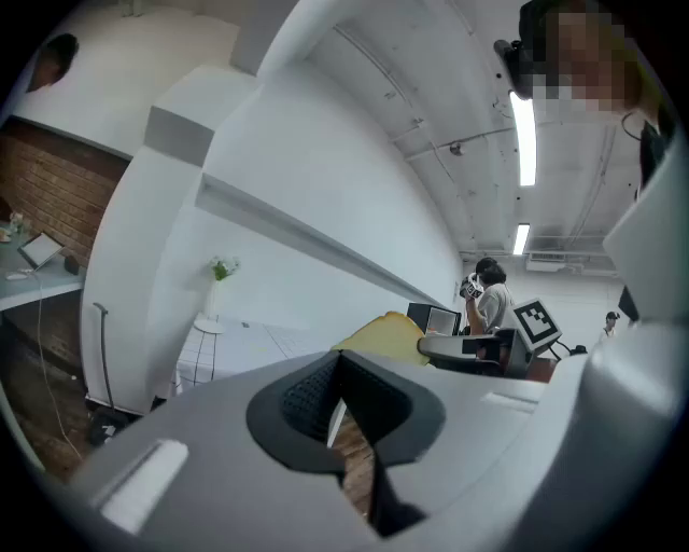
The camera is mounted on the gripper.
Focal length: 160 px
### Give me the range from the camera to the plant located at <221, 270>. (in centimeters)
about 64.9 cm

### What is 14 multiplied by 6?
84

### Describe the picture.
A wide-angle view past dark gripper jaws shows a white room with a slice of bread held in another gripper, a plant on a table and several people around.

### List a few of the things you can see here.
gripper jaws, bread slice, plant, ceiling lights, people, brick wall

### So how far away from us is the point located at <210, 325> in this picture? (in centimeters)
about 62.2 cm

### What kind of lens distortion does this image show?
Fisheye, with dark corners

